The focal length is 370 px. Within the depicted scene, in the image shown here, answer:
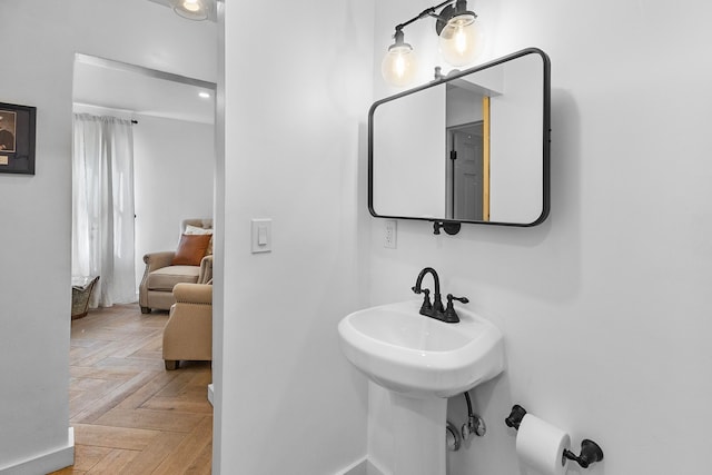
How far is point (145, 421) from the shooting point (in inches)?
88.0

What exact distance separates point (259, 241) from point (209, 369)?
207cm

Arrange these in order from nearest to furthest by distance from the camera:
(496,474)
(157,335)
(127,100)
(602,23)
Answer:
(602,23) < (496,474) < (157,335) < (127,100)

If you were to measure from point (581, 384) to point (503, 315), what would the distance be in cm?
28

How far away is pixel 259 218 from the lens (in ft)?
4.47

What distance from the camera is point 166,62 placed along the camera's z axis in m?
2.22

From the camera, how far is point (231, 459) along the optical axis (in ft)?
4.34

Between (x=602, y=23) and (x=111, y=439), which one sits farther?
(x=111, y=439)

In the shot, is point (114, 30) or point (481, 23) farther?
point (114, 30)

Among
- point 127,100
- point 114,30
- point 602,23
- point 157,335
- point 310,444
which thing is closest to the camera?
point 602,23

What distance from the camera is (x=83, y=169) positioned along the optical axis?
4.60 m

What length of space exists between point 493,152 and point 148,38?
2.08 metres

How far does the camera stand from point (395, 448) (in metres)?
1.29

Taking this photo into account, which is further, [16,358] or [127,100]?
[127,100]

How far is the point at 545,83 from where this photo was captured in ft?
3.33

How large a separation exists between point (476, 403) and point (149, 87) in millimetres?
4178

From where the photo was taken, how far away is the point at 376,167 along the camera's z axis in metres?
1.58

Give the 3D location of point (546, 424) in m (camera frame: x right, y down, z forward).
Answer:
(0.53, 0.52, 1.04)

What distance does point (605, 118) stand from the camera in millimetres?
953

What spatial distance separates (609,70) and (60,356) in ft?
8.06

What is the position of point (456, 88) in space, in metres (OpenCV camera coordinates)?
(0.34, -0.51, 1.26)

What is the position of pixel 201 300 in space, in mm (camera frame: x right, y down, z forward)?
(-1133, 466, 2732)

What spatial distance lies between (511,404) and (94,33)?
2490 millimetres
